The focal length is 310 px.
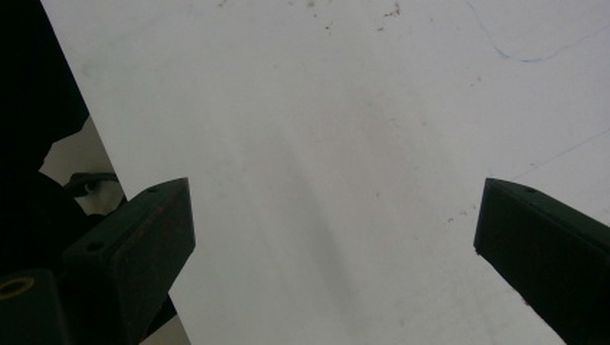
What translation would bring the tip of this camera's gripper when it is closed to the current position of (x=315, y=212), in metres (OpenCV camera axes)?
(-0.001, 0.022, 0.115)

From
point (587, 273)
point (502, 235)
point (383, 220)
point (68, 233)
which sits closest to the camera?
point (587, 273)

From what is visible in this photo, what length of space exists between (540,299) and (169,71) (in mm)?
247

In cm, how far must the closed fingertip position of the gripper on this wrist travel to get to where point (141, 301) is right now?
6.7

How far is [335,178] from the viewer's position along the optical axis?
0.230m

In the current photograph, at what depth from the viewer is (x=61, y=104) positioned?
0.453m

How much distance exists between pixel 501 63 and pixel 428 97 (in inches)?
2.61

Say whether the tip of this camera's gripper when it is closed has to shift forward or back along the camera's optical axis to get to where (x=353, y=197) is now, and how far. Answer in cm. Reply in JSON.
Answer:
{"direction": "forward", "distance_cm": 11.7}

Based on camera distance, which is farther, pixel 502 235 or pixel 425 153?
pixel 425 153

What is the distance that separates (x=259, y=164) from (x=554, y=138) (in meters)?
0.228

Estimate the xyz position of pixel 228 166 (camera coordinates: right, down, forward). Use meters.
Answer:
(-0.056, -0.004, 0.228)

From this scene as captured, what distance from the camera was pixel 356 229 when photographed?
22.7cm

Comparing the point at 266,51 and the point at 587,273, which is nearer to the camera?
the point at 587,273

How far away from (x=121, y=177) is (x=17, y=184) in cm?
31.0

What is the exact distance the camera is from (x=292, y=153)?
23.1cm

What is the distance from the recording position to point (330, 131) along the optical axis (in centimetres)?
23.3

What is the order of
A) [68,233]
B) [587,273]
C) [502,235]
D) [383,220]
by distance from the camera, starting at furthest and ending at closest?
[68,233], [383,220], [502,235], [587,273]

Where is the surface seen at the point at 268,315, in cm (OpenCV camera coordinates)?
(-2.6, 10.1, 22.0)

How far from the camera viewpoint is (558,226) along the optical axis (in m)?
0.068

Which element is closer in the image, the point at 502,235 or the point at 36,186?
the point at 502,235

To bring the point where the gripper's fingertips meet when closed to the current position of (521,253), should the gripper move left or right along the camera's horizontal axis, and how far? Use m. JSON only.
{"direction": "right", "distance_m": 0.047}

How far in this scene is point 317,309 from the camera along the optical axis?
0.725 ft

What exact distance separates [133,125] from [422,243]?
0.750 feet

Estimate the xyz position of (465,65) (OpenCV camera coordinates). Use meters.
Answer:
(0.125, -0.083, 0.242)

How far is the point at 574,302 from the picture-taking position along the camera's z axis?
0.215ft

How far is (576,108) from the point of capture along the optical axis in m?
0.243

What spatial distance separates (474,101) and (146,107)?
248 mm
